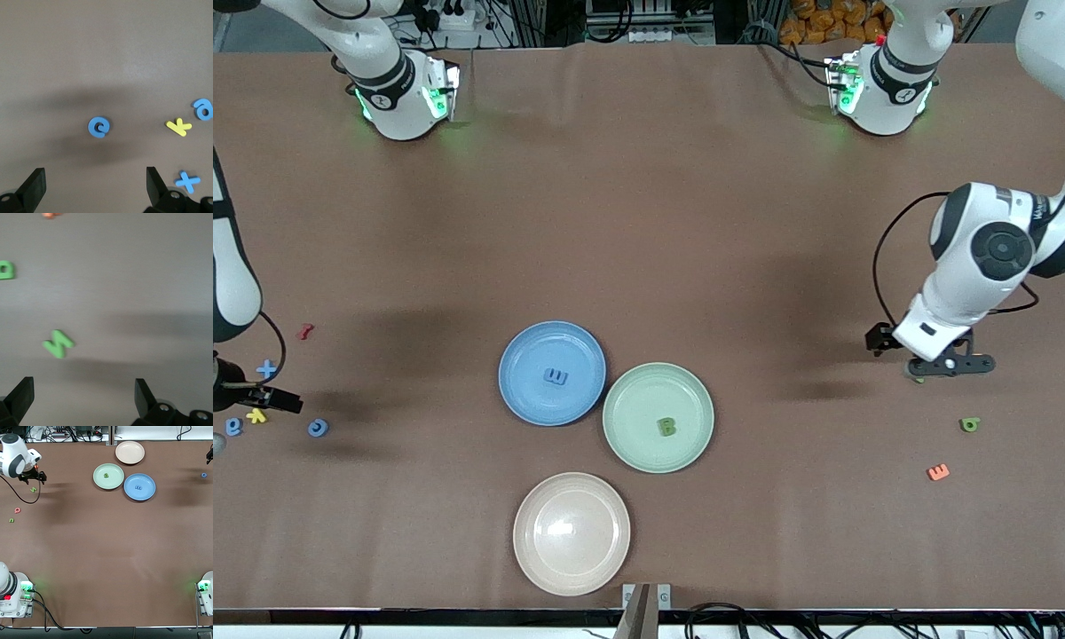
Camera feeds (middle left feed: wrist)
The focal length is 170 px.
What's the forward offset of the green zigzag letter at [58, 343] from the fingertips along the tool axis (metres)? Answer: 0.07 m
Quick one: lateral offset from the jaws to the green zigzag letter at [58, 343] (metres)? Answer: left: 0.04 m
